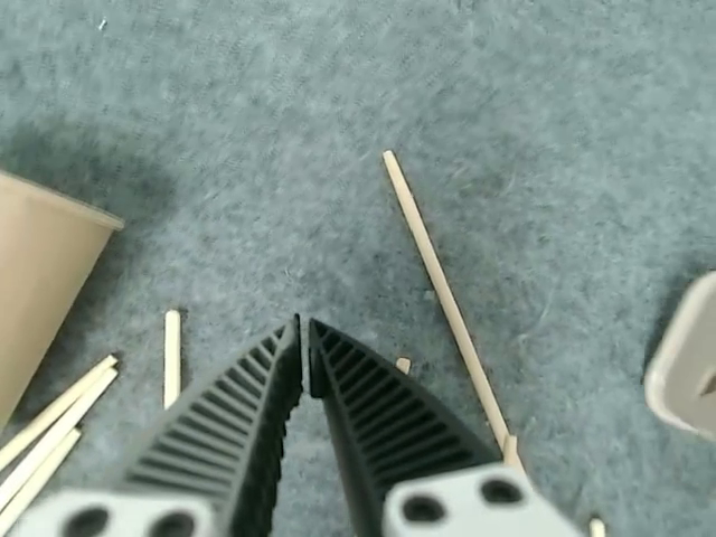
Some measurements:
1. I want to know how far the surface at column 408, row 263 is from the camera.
21.0cm
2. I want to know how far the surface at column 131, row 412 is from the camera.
19.6cm
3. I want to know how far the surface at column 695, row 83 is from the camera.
24.1cm
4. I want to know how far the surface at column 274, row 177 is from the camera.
20.4cm
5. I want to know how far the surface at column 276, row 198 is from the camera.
20.4cm
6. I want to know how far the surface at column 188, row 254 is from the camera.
19.8cm
